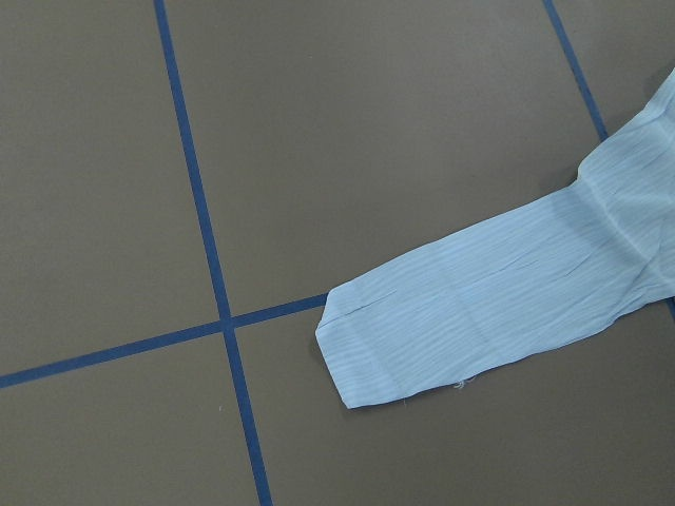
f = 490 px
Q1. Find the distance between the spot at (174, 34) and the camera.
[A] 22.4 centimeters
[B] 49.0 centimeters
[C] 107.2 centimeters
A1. [B] 49.0 centimeters

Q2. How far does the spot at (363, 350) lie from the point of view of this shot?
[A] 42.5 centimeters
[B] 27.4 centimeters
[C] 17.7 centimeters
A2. [A] 42.5 centimeters

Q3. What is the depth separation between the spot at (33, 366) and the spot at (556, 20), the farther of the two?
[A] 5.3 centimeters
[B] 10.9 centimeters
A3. [B] 10.9 centimeters

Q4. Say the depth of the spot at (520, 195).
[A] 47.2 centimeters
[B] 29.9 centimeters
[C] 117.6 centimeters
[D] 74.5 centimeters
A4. [A] 47.2 centimeters

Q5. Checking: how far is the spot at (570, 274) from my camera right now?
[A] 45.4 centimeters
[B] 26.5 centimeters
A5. [A] 45.4 centimeters

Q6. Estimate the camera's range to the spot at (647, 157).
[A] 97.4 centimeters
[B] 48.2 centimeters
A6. [B] 48.2 centimeters

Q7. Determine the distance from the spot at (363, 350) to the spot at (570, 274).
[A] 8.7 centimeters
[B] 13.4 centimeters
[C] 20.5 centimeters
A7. [C] 20.5 centimeters

